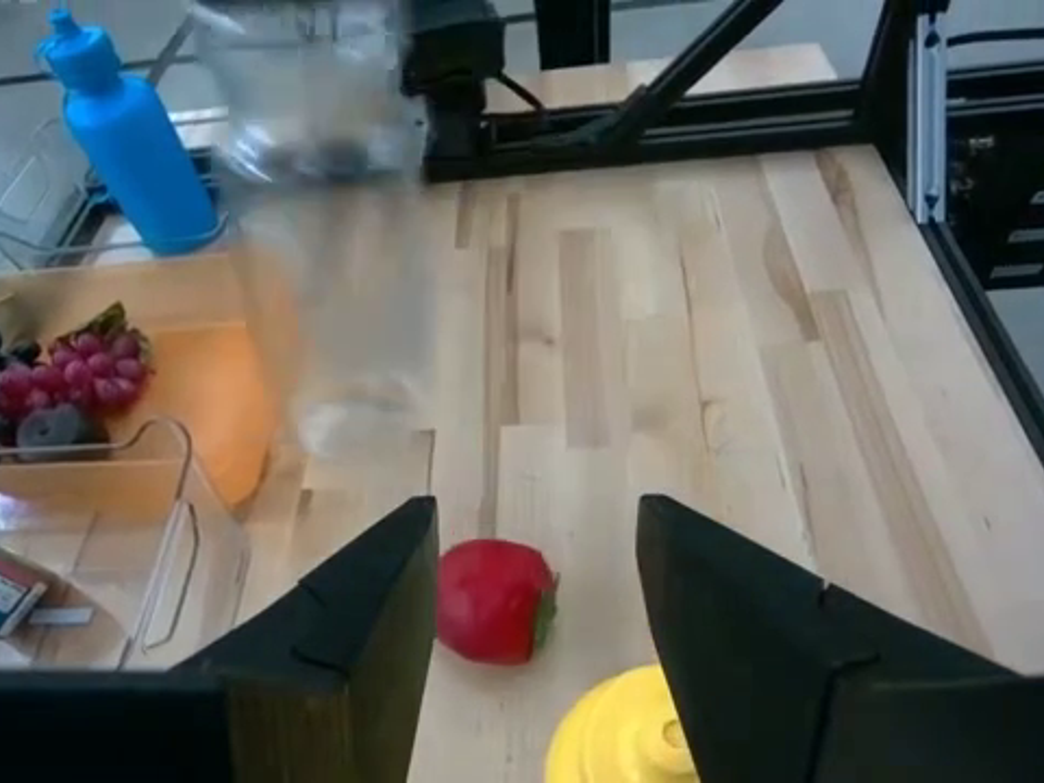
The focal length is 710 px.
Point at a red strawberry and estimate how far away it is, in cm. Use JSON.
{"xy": [499, 583], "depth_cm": 34.8}
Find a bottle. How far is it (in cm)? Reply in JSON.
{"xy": [112, 107], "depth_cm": 53.8}
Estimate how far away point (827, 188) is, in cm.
57.8
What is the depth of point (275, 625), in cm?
6.5
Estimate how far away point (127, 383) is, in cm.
52.6
